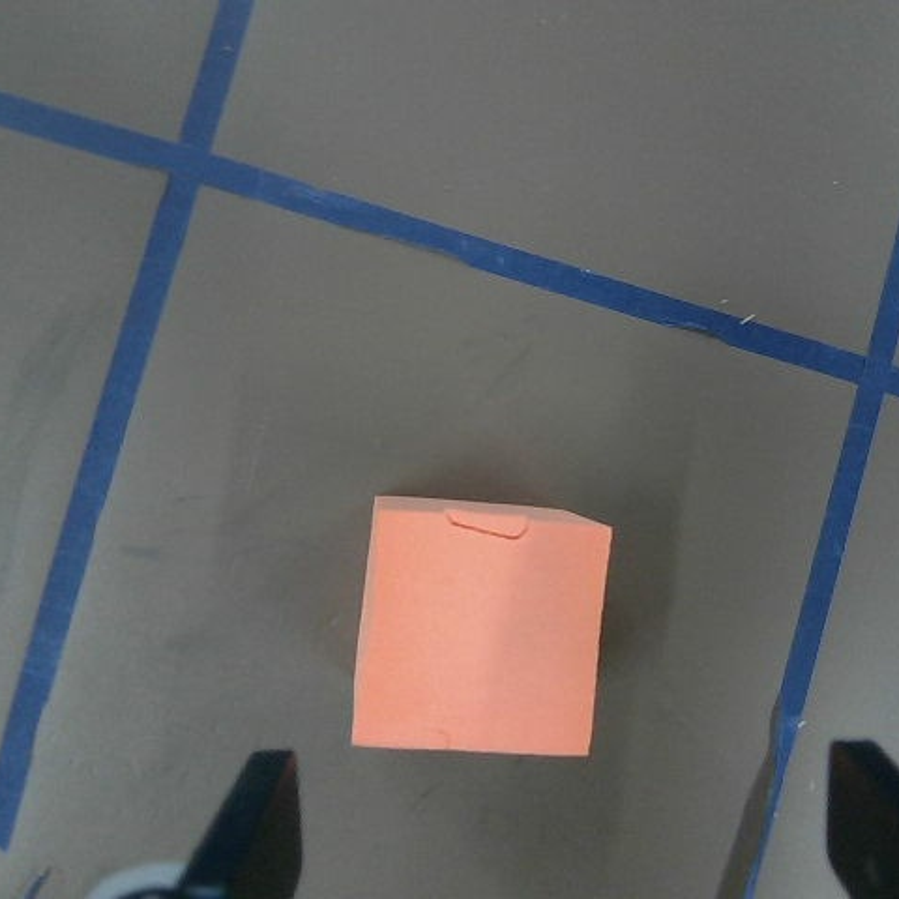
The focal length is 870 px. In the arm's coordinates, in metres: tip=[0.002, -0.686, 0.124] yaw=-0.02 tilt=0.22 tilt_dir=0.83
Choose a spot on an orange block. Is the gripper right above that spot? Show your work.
Orange block: at (482, 590)
Spot straight below the gripper: (503, 687)
Gap right in the picture ≈ -0.004 m
Gap up in the picture ≈ 0.025 m
Picture right, in the arm's axes = (cos(yaw), sin(yaw)) = (cos(-0.02), sin(-0.02)) = (1.000, -0.020)
Picture up, in the arm's axes = (-sin(yaw), cos(yaw)) = (0.020, 1.000)
Move = gap right × picture right + gap up × picture up = -0.004 × (1.000, -0.020) + 0.025 × (0.020, 1.000) = (-0.004, 0.025) m
Target = tip + move = (0.002, -0.686) + (-0.004, 0.025) = (-0.002, -0.661) m
Distance to move = √((-0.004)² + 0.025²) = 0.025 m
Lined up (within 0.02 m)? 0.025 ≥ 0.02, so no
